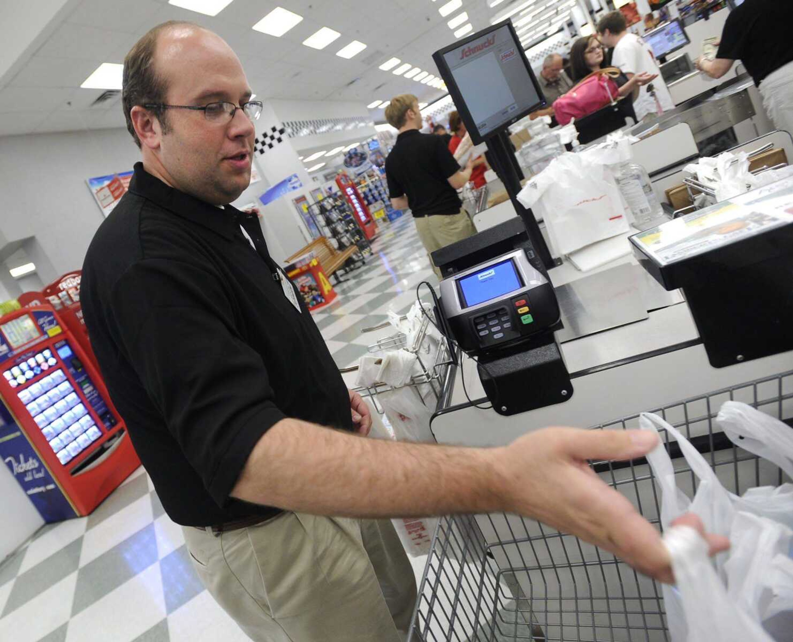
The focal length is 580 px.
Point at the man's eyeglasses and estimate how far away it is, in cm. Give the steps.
Position in the image: (217, 110)
Edge pixels: (143, 105), (260, 110)
Apparent span = √((260 − 143)² + (110 − 105)²) = 117 px
Actual span ≈ 18.6 cm
Distance from the camera = focal length × actual span ÷ apparent span = 580 × 18.6 ÷ 117 = 92.2 cm
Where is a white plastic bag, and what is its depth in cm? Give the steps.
Position in the image: (576, 201)
Edge pixels: (541, 171), (616, 235)
Apparent span = √((616 − 541)² + (235 − 171)²) = 99 px
Actual span ≈ 24.1 cm
Distance from the camera = focal length × actual span ÷ apparent span = 580 × 24.1 ÷ 99 = 141.2 cm
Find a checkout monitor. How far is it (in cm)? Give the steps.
Position in the image: (490, 81)
Edge pixels: (476, 33), (504, 128)
Apparent span = √((504 − 476)² + (128 − 33)²) = 99 px
Actual span ≈ 24.8 cm
Distance from the camera = focal length × actual span ÷ apparent span = 580 × 24.8 ÷ 99 = 145.3 cm
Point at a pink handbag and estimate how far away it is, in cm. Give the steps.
Position in the image: (588, 96)
Edge pixels: (556, 117), (619, 73)
Apparent span = √((619 − 556)² + (117 − 73)²) = 77 px
Actual span ≈ 32.0 cm
Distance from the camera = focal length × actual span ÷ apparent span = 580 × 32.0 ÷ 77 = 241.0 cm
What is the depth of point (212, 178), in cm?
94.6
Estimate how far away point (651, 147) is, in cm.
193.9
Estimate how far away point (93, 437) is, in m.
3.357
